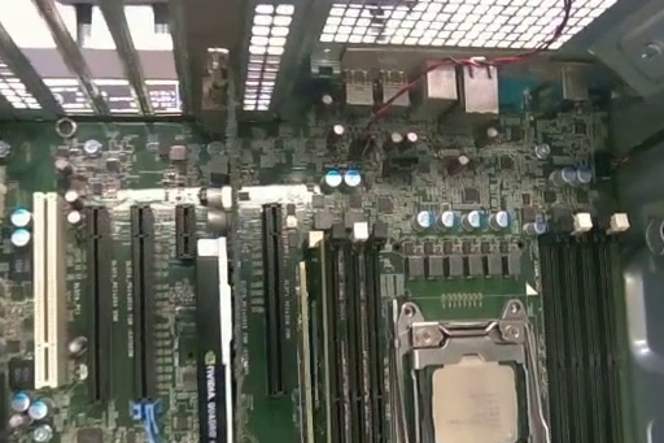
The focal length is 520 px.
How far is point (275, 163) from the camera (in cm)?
25.2
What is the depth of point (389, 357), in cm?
25.2
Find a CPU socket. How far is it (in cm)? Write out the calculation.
Position in the image: (467, 407)
Opposite edges: (393, 410), (541, 398)
Size in pixels = √((541 − 393)² + (410 − 398)²) = 148 px
Actual size ≈ 7.7 cm
Distance from the camera = focal length × actual size ÷ size in pixels = 520 × 7.7 ÷ 148 = 27.1 cm
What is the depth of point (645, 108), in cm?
24.7
